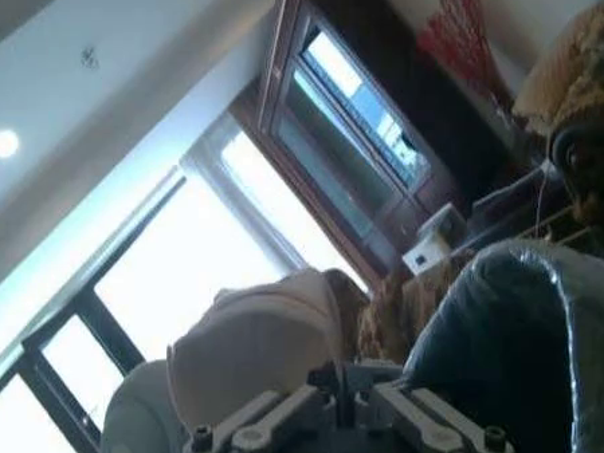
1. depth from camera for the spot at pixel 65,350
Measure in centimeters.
About 369.6 centimeters.
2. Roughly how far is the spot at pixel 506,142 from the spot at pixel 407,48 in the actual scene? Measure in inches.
About 30.3 inches.
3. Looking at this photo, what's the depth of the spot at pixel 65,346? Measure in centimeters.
About 370.3 centimeters.
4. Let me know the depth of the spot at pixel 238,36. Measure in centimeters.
About 336.7 centimeters.
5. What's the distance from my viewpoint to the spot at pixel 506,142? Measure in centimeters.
About 272.9 centimeters.
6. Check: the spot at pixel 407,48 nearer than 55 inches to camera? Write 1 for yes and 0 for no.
0
